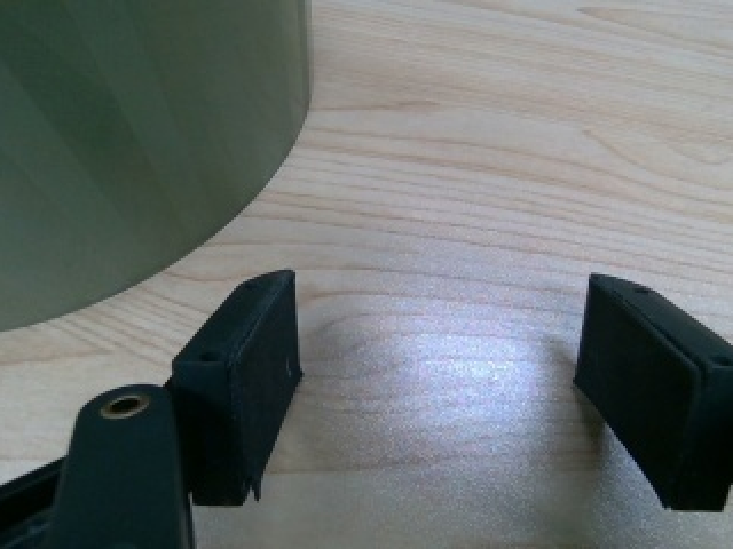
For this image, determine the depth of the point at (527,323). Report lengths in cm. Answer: 11.1 centimeters
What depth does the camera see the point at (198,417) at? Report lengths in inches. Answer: 2.6 inches
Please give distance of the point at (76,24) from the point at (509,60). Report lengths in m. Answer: 0.125 meters
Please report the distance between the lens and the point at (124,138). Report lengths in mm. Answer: 90 millimeters
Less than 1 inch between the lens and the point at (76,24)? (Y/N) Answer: N
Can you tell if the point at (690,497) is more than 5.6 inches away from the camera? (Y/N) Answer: N
